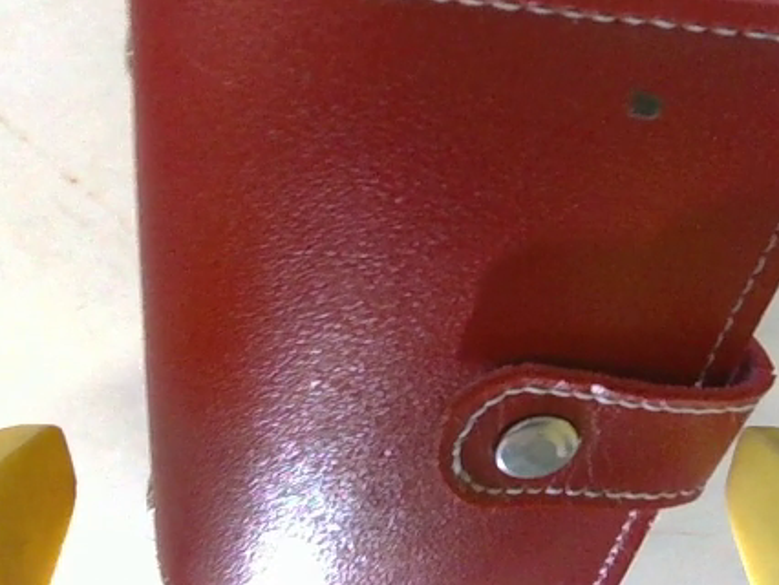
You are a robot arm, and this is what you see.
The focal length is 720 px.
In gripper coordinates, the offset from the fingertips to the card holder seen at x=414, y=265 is 1 millimeter right, 39 millimeters up and 15 millimeters back.
